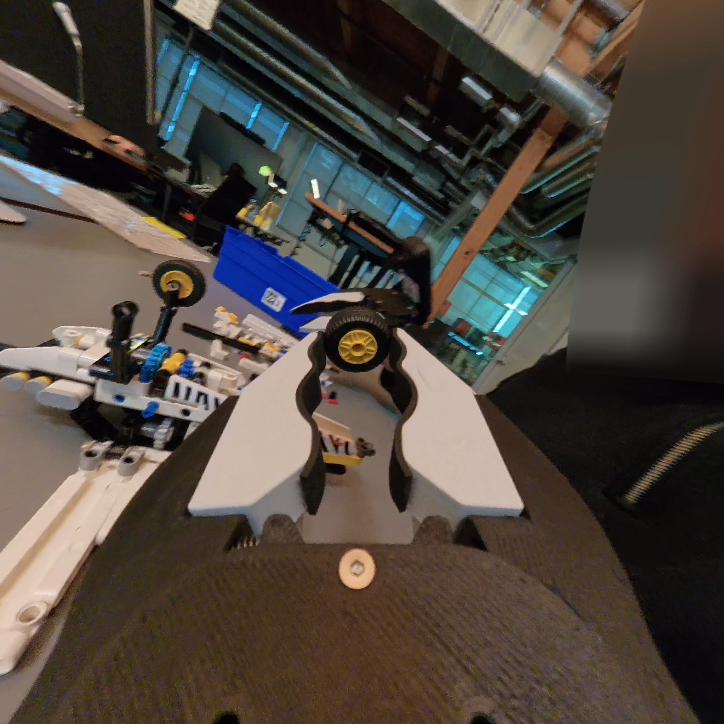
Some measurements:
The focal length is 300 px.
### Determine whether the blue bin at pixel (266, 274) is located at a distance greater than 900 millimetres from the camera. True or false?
false

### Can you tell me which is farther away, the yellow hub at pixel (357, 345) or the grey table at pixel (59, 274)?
the grey table

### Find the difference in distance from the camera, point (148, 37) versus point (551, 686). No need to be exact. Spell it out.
three hundred sixty-three millimetres

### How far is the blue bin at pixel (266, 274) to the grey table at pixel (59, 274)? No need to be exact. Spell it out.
three hundred six millimetres

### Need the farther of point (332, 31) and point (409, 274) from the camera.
point (332, 31)

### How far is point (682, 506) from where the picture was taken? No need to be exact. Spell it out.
one hundred ninety-two millimetres

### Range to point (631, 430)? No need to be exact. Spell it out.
two hundred forty-two millimetres

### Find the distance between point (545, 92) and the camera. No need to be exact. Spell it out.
two thousand one hundred ninety-nine millimetres

